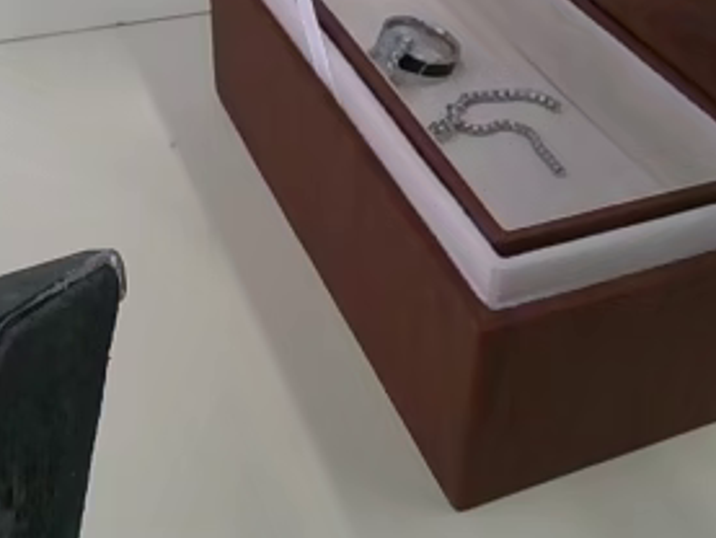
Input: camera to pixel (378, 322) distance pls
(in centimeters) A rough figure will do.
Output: 22
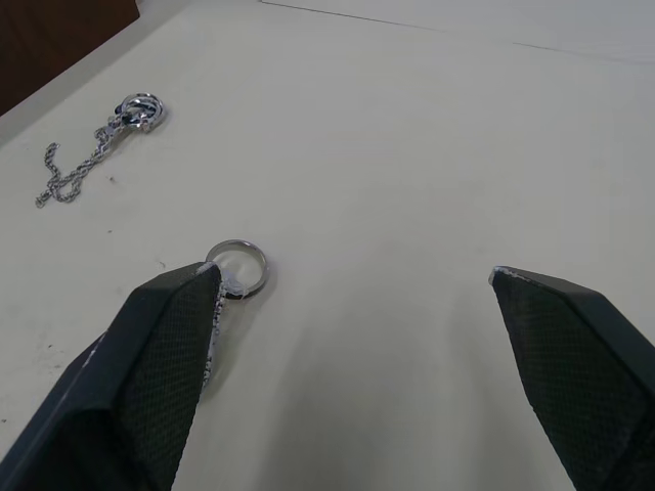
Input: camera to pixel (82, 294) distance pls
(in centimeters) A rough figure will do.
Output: 14
